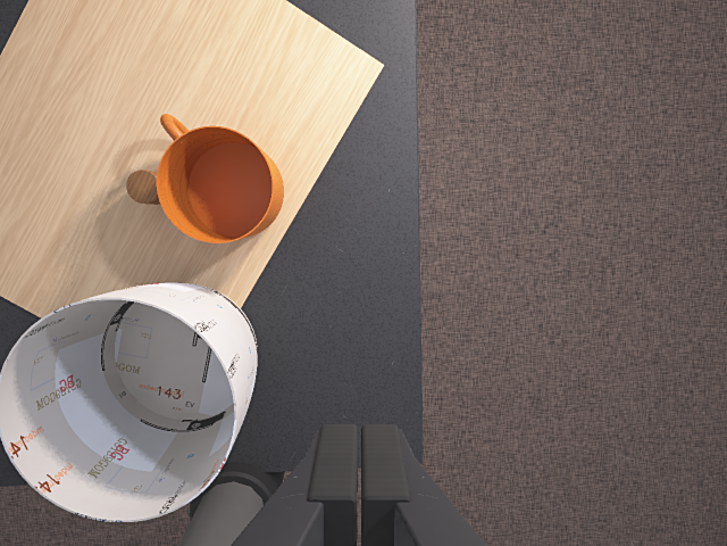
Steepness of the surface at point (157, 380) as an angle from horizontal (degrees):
0 deg
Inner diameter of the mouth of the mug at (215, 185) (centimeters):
9.5 cm
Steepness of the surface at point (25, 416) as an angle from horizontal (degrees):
89 deg
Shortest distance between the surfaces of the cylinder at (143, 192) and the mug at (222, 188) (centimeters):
1.6 cm
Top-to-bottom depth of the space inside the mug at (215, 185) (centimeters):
7.5 cm
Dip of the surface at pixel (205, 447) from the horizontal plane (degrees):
85 deg
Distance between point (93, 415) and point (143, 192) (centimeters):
21.2 cm
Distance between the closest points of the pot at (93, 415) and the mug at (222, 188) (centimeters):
4.5 cm
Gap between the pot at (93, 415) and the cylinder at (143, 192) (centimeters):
7.6 cm
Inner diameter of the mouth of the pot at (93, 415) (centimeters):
16.7 cm
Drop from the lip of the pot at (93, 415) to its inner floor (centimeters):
14.5 cm
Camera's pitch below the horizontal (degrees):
83 deg
